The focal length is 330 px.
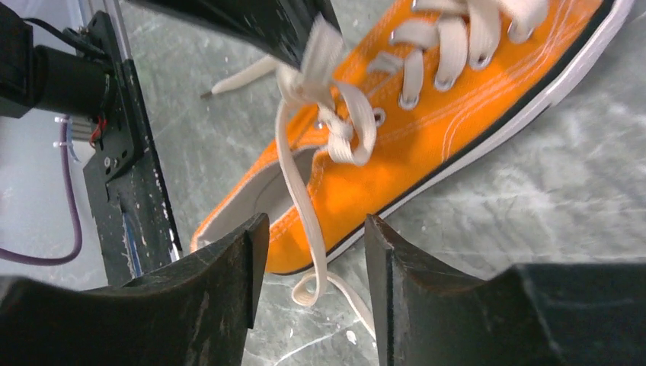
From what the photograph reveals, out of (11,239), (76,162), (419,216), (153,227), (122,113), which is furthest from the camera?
(11,239)

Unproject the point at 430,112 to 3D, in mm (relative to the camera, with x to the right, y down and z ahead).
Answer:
(45, -31, 148)

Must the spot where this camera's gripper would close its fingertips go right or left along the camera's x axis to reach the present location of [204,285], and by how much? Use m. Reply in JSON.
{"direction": "left", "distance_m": 0.023}

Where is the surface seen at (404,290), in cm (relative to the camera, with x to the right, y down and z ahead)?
(1.5, 2.2, 6.5)

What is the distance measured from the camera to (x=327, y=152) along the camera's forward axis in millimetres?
146

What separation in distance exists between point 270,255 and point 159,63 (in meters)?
0.261

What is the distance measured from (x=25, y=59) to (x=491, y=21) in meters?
0.373

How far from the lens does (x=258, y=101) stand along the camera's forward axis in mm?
255

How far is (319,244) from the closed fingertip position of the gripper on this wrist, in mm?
20

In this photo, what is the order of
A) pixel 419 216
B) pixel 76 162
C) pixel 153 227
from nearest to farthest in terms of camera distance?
pixel 419 216, pixel 153 227, pixel 76 162

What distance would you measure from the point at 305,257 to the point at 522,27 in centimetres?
13.9

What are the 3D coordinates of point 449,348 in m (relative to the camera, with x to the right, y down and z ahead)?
(0.017, 0.024, 0.048)

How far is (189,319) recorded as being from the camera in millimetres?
61

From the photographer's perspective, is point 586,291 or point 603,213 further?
point 603,213

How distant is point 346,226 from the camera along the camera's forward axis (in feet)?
0.557

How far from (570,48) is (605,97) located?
0.036 metres

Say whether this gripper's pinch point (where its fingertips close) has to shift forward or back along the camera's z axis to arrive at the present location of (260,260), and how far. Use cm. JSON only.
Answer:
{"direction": "back", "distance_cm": 2.3}

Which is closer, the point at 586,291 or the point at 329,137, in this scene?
the point at 586,291

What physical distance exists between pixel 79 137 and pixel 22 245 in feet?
0.745

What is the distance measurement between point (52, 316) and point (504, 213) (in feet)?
0.572

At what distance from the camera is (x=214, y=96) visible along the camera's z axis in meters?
0.282

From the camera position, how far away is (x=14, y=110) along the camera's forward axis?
0.955 ft

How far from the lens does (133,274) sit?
323 mm

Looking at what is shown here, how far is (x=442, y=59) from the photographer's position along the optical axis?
136 mm

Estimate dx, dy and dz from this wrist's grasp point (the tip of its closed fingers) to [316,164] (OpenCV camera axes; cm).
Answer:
(0.0, -2.7, 1.1)

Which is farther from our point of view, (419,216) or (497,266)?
(419,216)

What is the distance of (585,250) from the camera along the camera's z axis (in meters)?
0.146
